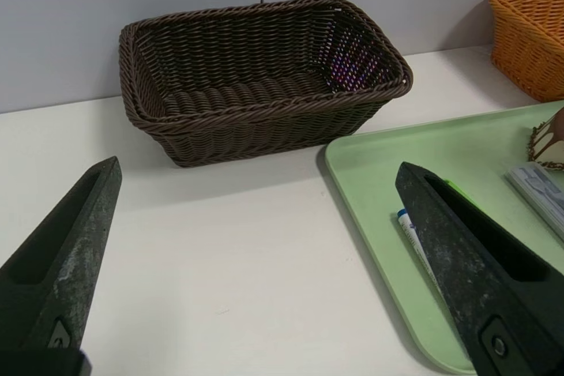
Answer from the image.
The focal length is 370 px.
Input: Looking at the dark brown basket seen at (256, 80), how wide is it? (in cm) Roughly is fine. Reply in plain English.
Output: The dark brown basket seen at (256, 80) is approximately 19 centimeters in width.
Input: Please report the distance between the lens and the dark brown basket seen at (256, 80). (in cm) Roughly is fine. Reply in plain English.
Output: The dark brown basket seen at (256, 80) sits 53 centimeters from the camera.
